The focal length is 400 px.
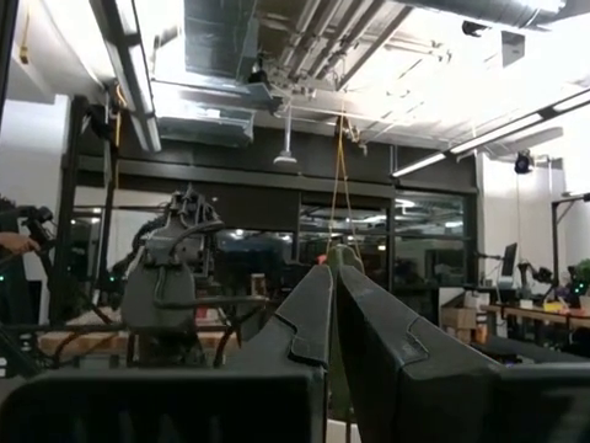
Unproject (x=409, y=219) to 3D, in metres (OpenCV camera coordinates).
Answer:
(1.666, -0.027, 5.772)

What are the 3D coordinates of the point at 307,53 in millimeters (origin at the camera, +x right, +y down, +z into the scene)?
(128, -1648, 3918)

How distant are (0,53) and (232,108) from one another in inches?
173.43

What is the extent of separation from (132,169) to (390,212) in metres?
3.677

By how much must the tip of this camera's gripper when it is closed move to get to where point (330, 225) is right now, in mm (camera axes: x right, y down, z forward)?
(483, 42, 5544)

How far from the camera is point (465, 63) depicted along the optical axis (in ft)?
12.702

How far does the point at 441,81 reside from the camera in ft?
13.717

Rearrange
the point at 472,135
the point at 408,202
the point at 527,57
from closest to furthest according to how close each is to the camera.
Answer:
the point at 527,57 → the point at 472,135 → the point at 408,202

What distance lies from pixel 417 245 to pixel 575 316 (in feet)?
8.450

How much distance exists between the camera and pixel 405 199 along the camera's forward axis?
580.6 cm

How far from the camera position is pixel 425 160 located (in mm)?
5700

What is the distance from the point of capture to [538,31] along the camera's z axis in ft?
9.102

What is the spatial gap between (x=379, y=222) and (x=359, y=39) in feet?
8.769

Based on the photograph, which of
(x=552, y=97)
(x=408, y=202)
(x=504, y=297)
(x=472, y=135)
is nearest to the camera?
(x=552, y=97)

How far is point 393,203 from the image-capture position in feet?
18.928

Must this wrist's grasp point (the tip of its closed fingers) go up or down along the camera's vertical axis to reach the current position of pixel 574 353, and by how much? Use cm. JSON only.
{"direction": "down", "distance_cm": 109.5}

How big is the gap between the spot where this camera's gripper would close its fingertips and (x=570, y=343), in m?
4.127

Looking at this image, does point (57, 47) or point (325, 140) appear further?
point (325, 140)

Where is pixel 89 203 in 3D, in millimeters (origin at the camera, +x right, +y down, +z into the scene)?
(-2529, -219, 4948)

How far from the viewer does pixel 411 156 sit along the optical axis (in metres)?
5.858

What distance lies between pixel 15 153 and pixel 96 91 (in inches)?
41.96

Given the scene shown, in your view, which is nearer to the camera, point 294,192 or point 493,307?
point 493,307

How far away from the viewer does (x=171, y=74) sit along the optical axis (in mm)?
4327

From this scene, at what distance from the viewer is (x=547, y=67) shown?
3.595m

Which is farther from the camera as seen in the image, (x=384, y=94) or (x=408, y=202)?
(x=408, y=202)

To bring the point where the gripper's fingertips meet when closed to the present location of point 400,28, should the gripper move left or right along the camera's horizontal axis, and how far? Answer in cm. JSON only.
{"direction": "right", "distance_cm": 93.2}

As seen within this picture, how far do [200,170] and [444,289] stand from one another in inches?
149.81
